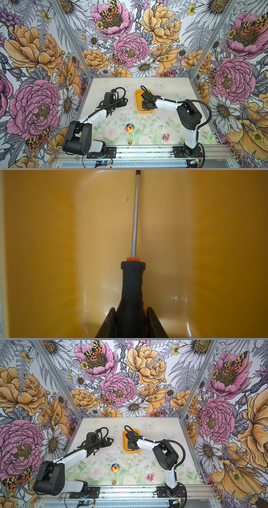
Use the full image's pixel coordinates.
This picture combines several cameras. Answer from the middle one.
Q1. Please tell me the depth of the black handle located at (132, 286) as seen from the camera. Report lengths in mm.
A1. around 84 mm

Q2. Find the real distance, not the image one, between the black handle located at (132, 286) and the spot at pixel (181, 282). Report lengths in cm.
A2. around 6.5 cm

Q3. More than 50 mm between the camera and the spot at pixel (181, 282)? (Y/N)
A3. Y

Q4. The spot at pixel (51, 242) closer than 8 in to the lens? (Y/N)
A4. Y

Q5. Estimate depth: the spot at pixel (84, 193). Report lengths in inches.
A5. around 4.9 in

